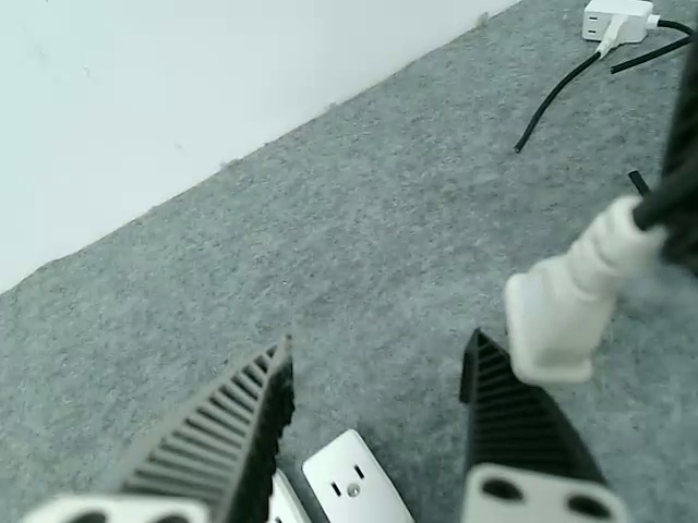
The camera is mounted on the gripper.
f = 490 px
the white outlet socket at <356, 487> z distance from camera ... 20.9 cm
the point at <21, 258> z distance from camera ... 41.4 cm
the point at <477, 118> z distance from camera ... 39.1 cm
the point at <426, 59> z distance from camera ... 47.5 cm
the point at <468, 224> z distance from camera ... 31.6 cm
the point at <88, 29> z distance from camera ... 34.8 cm
